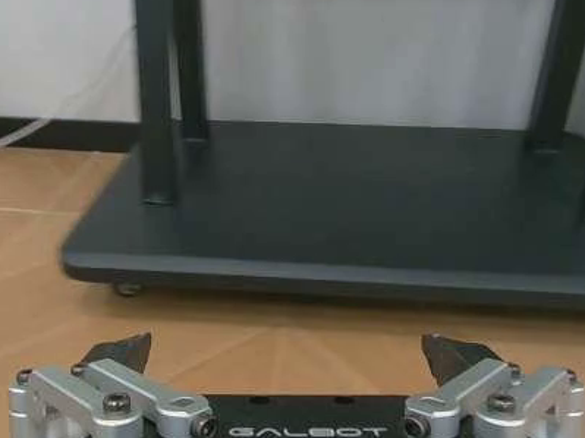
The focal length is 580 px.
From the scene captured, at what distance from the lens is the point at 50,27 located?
0.94 metres

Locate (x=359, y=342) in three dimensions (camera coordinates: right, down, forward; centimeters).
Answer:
(7.2, 13.2, 62.2)

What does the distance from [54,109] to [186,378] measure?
0.66m

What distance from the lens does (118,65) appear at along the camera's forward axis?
962 mm

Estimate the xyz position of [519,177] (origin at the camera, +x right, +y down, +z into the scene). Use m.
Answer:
(0.301, -0.055, 0.776)

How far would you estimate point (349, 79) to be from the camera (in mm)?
943

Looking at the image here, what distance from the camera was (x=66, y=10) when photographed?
923mm

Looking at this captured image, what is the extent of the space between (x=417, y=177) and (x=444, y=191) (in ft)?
0.15

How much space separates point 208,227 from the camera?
65.5 cm

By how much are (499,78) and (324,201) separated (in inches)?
15.99

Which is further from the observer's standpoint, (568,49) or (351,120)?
(351,120)

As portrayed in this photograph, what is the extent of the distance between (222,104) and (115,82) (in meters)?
0.19

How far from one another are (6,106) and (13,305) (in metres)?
0.52

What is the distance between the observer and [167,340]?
2.020 feet

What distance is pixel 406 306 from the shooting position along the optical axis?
0.67 m

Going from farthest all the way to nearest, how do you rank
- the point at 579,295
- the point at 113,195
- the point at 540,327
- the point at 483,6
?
the point at 483,6 > the point at 113,195 > the point at 540,327 > the point at 579,295

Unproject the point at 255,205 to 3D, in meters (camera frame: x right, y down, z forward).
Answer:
(-0.045, -0.016, 0.702)

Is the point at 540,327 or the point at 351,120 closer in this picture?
the point at 540,327

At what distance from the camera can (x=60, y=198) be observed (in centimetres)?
89.1

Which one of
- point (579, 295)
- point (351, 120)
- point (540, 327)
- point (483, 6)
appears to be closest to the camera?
point (579, 295)

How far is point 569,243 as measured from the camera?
0.64 meters

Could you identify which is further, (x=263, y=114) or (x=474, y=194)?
(x=263, y=114)

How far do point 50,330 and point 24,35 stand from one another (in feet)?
1.90
